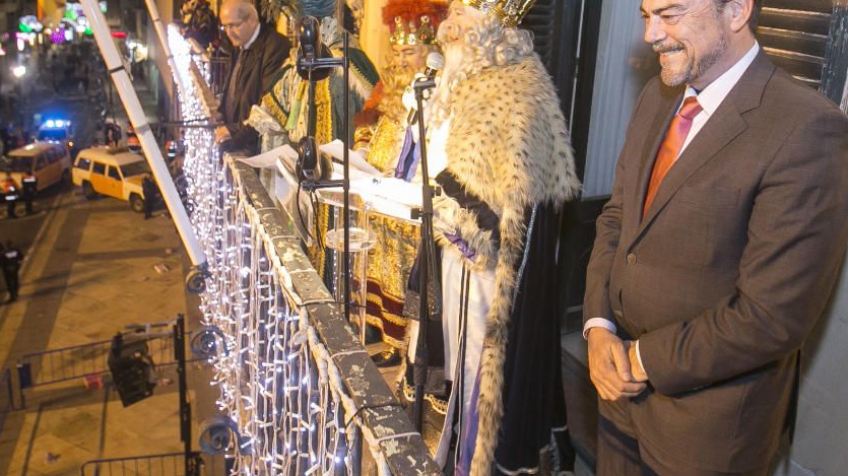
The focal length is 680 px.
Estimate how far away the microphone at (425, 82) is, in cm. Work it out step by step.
Edge pixels: (442, 55), (406, 120)
Actual size parallel to the image plane ≈ 35.9 cm
Apparent size = √((442 − 406)² + (120 − 55)²) = 74 px
Depth = focal length × actual size ÷ apparent size = 680 × 35.9 ÷ 74 = 329.9 cm
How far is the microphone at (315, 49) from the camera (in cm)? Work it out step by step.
Edge pixels: (304, 18), (320, 80)
Actual size parallel to the image plane ≈ 24.5 cm
Apparent size = √((320 − 304)² + (80 − 18)²) = 64 px
Depth = focal length × actual size ÷ apparent size = 680 × 24.5 ÷ 64 = 260.3 cm
